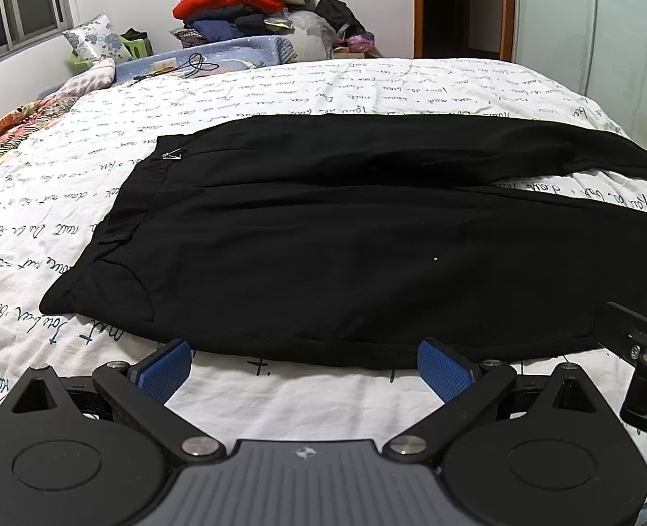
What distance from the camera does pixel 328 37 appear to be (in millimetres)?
2066

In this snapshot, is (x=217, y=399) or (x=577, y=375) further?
(x=217, y=399)

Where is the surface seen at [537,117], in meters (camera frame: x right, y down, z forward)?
(0.340, -0.225, 0.450)

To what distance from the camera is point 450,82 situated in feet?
1.947

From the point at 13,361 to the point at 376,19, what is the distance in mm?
2925

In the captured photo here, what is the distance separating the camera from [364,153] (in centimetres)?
32.6

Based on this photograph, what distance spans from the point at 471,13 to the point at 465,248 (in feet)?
14.239

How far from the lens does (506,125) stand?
39.8 cm

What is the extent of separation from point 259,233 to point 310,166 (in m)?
0.100

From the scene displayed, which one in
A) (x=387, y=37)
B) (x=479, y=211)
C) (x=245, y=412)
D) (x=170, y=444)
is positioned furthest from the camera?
(x=387, y=37)

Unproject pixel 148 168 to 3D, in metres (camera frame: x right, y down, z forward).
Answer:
(-0.209, -0.112, 0.375)

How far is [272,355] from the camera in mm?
193

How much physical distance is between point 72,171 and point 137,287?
0.368m

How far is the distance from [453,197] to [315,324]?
186mm

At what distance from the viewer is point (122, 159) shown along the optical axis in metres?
0.432

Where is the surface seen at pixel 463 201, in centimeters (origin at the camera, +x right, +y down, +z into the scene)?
(12.8, -5.5, 30.1)

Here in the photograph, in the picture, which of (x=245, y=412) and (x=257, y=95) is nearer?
(x=245, y=412)

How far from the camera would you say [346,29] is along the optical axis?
2123 millimetres

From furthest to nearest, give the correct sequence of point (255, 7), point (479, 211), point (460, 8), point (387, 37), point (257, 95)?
point (460, 8) > point (387, 37) > point (255, 7) > point (257, 95) > point (479, 211)

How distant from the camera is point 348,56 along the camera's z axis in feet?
7.048

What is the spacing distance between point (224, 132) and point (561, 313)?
425 millimetres

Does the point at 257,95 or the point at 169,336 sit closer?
the point at 169,336

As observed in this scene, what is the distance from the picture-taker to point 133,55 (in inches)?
83.84
